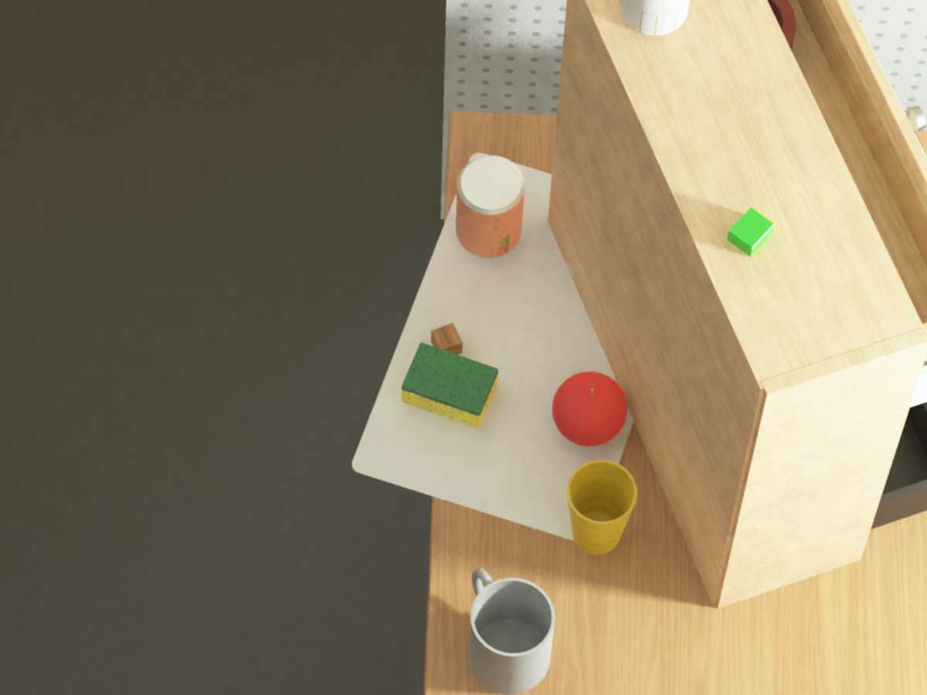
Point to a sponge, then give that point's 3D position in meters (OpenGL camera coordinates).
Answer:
(449,384), at (-0.015, -0.041, -3.646)

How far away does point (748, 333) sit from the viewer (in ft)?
10.282

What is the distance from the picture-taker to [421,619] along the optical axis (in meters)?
4.345

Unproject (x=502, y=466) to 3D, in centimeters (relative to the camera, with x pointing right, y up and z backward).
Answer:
(4.2, -12.9, -364.6)

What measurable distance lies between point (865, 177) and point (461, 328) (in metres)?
0.581

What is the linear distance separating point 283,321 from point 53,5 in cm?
60.1

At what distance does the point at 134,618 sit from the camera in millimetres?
4338

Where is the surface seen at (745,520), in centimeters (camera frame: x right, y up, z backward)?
(28.3, -17.3, -337.3)

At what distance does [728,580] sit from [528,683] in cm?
23.5

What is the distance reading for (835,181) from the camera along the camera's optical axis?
3.208 metres

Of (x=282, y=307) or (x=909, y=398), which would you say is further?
(x=282, y=307)

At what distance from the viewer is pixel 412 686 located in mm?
4303

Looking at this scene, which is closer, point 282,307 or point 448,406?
point 448,406

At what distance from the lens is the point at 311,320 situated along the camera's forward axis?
178.54 inches

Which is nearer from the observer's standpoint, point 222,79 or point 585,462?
point 585,462

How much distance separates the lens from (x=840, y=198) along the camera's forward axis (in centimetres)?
320.0

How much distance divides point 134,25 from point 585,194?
4.448ft

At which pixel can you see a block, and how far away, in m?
(447,339), 3.684 m

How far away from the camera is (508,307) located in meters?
3.732
